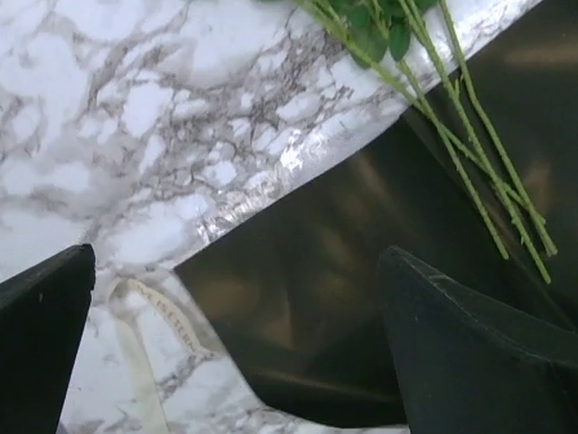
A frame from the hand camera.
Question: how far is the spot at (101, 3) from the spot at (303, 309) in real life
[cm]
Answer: Estimated: 34.3cm.

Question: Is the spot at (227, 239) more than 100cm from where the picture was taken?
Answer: No.

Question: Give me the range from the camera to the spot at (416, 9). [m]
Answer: Around 0.404m.

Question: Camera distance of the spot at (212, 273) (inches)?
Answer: Maybe 18.8in.

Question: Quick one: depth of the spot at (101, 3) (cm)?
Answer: I'd estimate 45.9cm.

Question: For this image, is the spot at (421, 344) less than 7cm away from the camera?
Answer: No.

